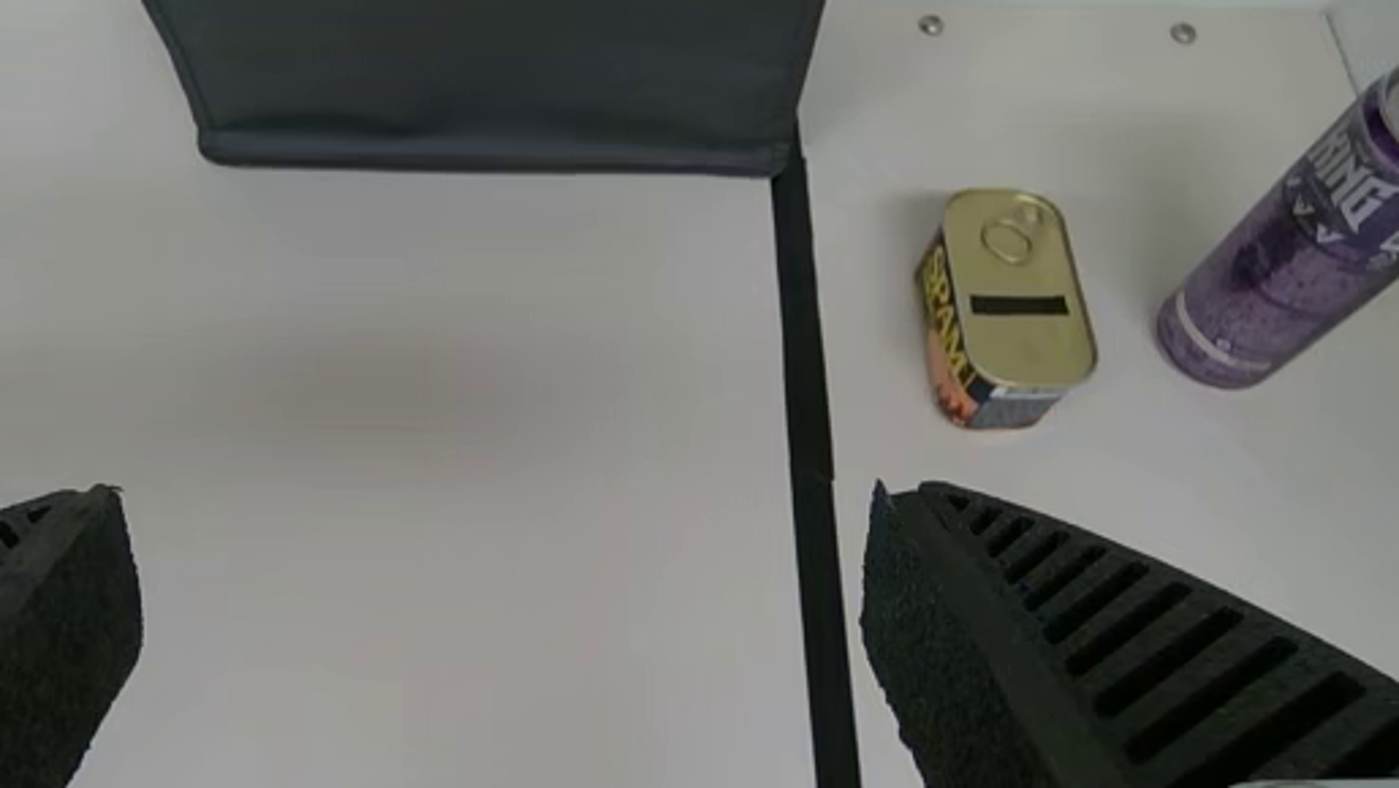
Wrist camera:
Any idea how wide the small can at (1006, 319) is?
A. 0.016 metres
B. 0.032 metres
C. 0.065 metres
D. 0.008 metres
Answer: C
